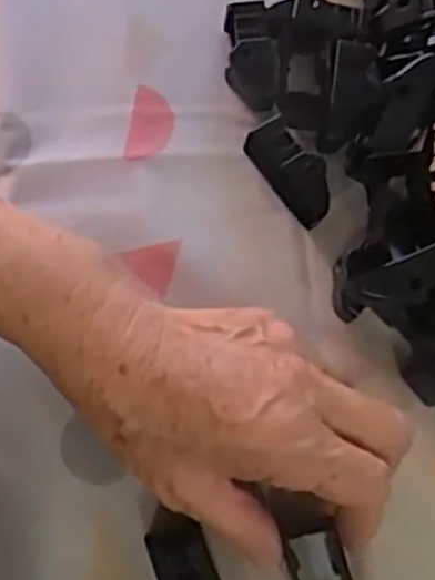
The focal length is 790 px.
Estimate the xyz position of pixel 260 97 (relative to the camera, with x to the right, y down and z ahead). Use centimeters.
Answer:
(2.0, -9.0, 36.6)

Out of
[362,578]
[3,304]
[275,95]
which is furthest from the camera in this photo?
[275,95]

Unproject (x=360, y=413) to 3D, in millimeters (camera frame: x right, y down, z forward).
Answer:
(53, 45, 309)

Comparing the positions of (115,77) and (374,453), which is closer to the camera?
(374,453)

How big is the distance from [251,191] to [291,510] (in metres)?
0.139

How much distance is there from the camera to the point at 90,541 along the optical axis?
33.4 cm

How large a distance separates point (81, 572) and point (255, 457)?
100 millimetres

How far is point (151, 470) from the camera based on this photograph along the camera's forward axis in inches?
11.69

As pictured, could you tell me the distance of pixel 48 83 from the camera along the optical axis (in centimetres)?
36.6

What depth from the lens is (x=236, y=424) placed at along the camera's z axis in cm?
28.5

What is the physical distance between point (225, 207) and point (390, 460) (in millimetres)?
128

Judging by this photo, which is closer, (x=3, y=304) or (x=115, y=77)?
(x=3, y=304)

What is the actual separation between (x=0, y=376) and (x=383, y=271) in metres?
0.166

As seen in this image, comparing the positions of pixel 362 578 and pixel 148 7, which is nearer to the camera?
pixel 362 578

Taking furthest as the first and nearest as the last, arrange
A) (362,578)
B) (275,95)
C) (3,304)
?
(275,95), (362,578), (3,304)

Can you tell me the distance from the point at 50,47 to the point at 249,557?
24.6 centimetres

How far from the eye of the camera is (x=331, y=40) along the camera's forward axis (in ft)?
1.204

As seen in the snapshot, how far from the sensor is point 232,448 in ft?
0.938

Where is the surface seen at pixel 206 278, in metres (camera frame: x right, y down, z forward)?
(-0.005, -0.005, 0.356)

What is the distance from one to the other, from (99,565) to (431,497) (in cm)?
14.0

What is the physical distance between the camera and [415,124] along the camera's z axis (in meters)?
0.344

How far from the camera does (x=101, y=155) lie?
1.178ft

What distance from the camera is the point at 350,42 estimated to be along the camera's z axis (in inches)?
14.36
